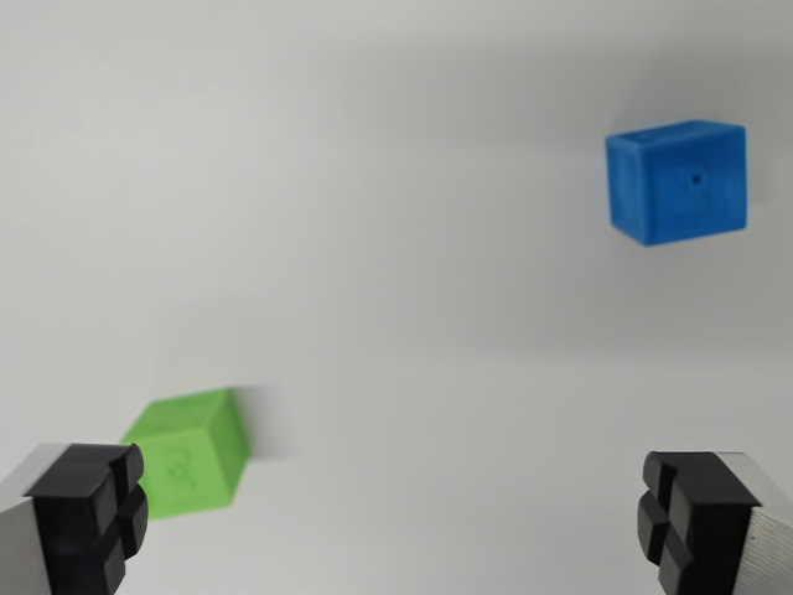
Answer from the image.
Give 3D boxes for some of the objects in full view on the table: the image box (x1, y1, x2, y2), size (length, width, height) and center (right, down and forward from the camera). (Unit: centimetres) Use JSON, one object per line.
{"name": "blue cube", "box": [606, 120, 747, 245], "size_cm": [5.7, 5.6, 5.3], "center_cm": [15.1, -6.6, 34.9]}
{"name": "green cube", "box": [121, 389, 249, 518], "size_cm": [5.7, 5.7, 5.2], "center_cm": [-13.0, 9.6, 40.5]}

